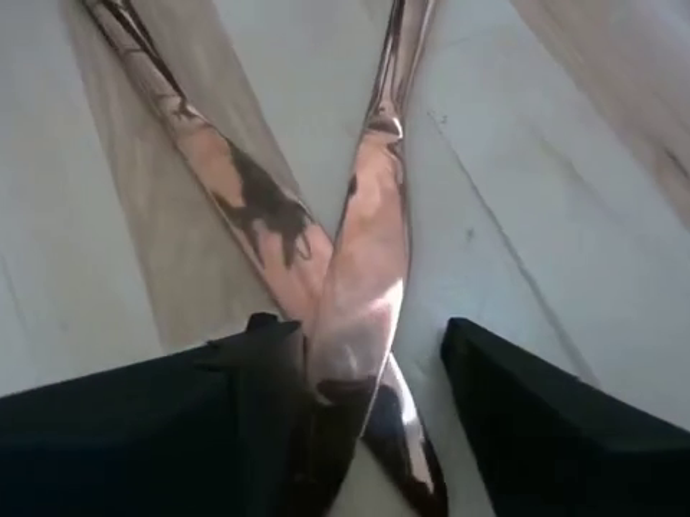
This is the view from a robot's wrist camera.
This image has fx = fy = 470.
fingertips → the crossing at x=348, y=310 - 0.02 m.
